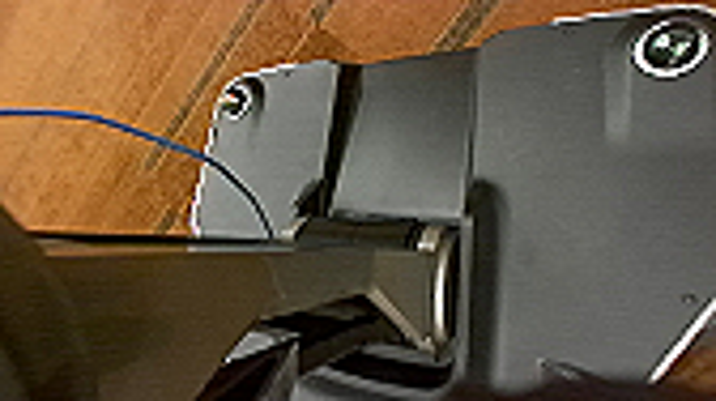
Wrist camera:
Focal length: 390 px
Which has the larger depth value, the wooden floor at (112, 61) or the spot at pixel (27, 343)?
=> wooden floor at (112, 61)
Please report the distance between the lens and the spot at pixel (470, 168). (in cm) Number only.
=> 42.6
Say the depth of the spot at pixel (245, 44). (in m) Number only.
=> 0.978
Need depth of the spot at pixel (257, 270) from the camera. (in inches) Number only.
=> 6.9
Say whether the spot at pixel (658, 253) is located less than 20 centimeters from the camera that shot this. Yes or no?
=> no
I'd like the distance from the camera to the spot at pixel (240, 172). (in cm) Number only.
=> 57.6
